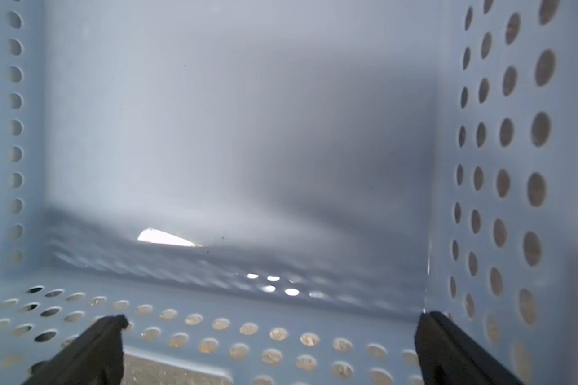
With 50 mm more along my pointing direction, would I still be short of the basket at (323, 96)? Yes
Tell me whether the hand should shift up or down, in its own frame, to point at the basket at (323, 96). Go up.
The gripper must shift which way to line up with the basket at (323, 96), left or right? Right, judging by the image.
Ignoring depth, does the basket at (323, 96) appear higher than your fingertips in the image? Yes.
